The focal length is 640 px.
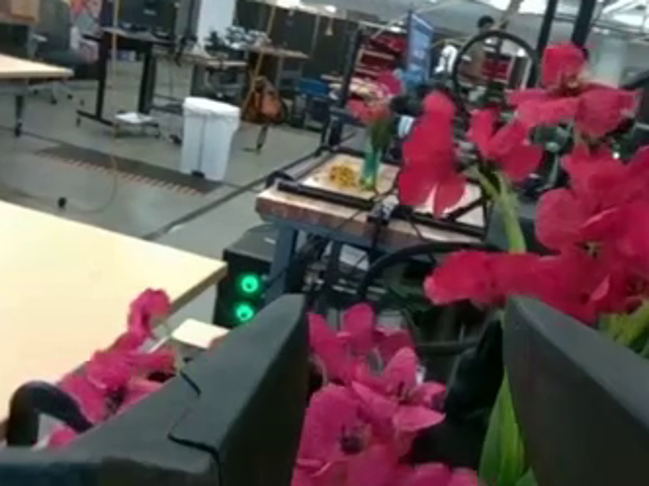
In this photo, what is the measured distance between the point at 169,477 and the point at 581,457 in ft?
0.17

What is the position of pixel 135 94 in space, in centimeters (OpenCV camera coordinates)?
(-171.5, -135.9, 581.0)

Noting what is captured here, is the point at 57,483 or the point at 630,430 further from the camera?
the point at 630,430

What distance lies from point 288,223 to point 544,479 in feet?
5.75

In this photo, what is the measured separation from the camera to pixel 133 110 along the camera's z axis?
19.155 feet

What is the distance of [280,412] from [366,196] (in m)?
1.94

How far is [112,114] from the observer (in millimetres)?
5837

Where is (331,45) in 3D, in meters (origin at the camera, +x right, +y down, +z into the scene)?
(0.063, -1.715, 5.436)

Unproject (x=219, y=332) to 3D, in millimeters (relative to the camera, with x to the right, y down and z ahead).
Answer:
(-155, 134, 963)

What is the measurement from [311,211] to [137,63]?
178.24 inches

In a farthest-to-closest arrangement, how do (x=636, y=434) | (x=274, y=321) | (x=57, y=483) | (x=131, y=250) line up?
1. (x=131, y=250)
2. (x=274, y=321)
3. (x=636, y=434)
4. (x=57, y=483)

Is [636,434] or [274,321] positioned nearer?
[636,434]

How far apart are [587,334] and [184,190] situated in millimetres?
4751

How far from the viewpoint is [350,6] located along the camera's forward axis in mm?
5316

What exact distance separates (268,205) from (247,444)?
1772mm

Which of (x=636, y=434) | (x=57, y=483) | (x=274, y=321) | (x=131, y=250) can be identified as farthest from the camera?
(x=131, y=250)

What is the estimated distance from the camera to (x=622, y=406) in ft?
0.22

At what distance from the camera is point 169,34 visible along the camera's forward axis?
18.283 feet

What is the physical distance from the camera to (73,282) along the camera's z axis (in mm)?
1047

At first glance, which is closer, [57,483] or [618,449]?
[57,483]

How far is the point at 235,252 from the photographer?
2.32 meters

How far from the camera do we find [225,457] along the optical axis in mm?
62

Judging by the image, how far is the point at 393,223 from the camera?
5.924ft
